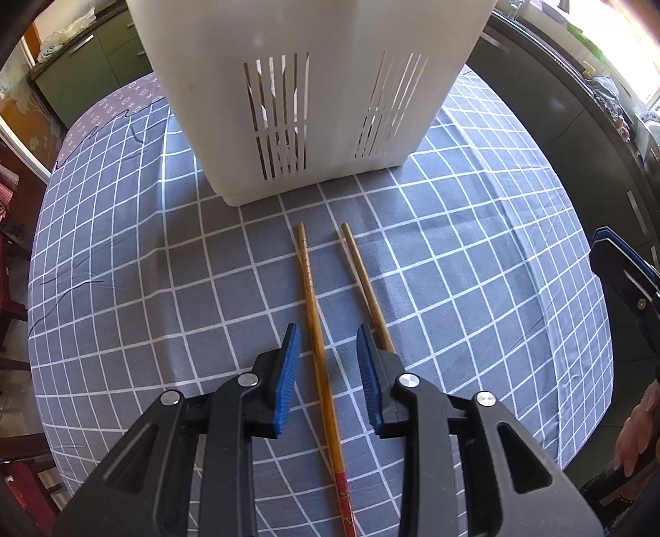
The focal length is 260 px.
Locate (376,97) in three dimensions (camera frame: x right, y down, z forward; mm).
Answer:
(21, -78, 97)

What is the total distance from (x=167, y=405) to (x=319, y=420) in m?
0.083

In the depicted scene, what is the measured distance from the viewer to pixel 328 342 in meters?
0.132

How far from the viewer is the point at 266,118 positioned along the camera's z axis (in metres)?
0.092

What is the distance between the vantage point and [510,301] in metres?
0.148

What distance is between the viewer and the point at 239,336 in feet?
0.420

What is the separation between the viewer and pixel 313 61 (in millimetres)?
69

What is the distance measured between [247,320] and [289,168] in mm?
85

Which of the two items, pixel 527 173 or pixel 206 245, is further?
pixel 527 173

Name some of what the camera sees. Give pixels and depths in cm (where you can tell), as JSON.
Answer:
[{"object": "checked tablecloth", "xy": [121, 246], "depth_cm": 13.5}, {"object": "red chair", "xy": [8, 263]}, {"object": "white slotted utensil holder", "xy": [313, 79], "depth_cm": 7.8}]

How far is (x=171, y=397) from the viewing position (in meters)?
0.063

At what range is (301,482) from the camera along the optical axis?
0.347 feet

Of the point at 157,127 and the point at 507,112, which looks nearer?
the point at 157,127

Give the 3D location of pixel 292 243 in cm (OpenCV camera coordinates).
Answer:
(-2.1, -1.4, 14.6)

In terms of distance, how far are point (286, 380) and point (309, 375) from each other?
0.044 m

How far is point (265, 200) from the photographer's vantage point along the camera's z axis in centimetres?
15.2

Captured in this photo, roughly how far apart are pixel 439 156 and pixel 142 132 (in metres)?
0.265
